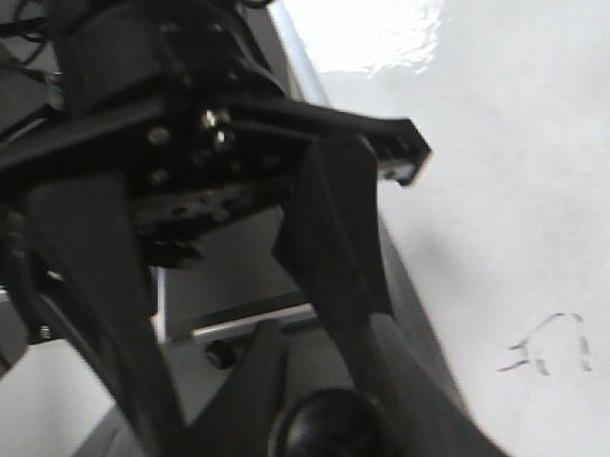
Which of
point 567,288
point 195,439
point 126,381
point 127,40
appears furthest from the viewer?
point 567,288

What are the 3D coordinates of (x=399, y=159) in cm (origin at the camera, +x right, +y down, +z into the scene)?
(2.8, -2.1, 17.8)

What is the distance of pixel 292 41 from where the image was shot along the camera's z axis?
21.11 inches

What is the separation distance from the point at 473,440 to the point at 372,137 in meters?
0.121

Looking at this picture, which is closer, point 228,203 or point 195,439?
point 195,439

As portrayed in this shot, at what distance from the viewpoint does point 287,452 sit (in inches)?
2.80

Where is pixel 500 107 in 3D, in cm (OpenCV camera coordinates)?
(10.5, -6.5, 31.9)

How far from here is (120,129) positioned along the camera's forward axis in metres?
0.150

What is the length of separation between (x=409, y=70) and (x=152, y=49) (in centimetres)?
27.4

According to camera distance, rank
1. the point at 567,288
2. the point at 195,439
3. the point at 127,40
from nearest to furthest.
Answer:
the point at 195,439
the point at 127,40
the point at 567,288

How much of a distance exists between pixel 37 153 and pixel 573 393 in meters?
0.200

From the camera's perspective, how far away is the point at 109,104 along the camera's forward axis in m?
0.159

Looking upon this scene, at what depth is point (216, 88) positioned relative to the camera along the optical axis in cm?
16.4

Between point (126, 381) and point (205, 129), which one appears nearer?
point (126, 381)

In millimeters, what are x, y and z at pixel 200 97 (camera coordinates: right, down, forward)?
(-28, -35, 161)

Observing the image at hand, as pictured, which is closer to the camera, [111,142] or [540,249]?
[111,142]

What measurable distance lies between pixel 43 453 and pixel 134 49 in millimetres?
357

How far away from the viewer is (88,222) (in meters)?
0.146

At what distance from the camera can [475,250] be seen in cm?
29.2

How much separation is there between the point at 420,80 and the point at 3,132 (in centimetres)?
25.1

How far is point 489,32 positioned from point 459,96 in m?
0.043

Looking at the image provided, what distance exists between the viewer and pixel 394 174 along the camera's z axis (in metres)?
0.183

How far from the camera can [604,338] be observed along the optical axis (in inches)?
8.90
